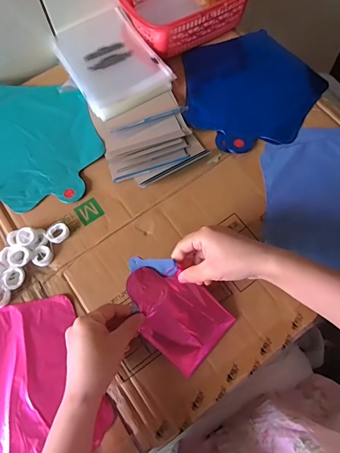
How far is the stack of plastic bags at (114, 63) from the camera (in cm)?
57.6
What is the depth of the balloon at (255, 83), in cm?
58.1
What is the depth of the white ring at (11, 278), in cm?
45.5
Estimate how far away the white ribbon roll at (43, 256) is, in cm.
46.8
